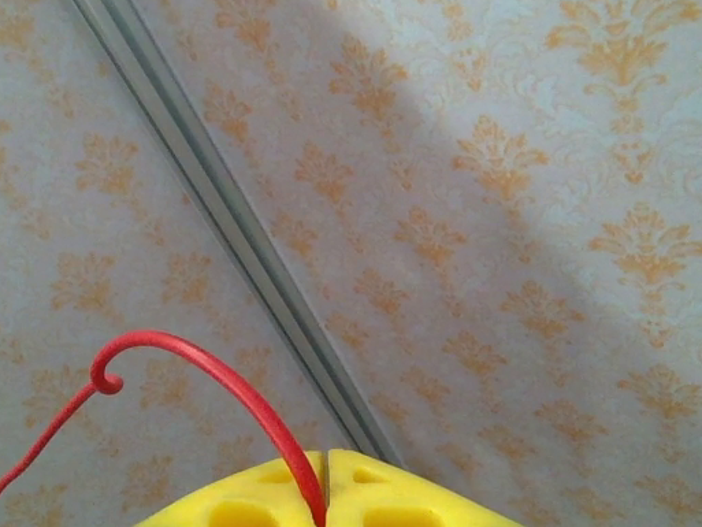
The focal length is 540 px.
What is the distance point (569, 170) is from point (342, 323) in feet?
0.990

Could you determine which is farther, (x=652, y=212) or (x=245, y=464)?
(x=245, y=464)

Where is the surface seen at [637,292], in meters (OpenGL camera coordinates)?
(0.167, -0.017, -0.318)

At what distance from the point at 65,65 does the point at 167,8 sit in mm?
90

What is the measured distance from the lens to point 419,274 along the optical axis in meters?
0.422

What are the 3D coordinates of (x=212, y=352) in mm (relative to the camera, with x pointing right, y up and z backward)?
(-135, -87, -515)

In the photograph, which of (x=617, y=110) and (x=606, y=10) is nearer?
(x=606, y=10)

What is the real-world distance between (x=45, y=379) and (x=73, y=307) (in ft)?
0.195

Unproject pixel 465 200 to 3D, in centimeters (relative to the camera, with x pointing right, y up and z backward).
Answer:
(7.3, 4.0, -34.6)

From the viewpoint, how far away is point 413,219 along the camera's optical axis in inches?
15.16

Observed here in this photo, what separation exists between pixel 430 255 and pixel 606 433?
0.198 metres

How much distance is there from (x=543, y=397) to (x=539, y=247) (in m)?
0.158

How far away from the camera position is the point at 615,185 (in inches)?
11.13

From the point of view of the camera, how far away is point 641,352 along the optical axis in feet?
1.134

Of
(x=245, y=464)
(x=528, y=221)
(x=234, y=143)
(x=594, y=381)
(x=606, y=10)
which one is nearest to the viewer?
(x=606, y=10)

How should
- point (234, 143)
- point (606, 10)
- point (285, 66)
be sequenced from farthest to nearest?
point (234, 143)
point (285, 66)
point (606, 10)

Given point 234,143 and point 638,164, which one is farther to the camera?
point 234,143

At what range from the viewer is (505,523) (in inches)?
2.67

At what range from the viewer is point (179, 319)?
487 millimetres

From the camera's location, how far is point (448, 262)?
395 mm

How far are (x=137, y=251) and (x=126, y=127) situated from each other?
10.2 cm

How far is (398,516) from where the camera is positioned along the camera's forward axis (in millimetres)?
71

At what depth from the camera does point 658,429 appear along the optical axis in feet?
1.253
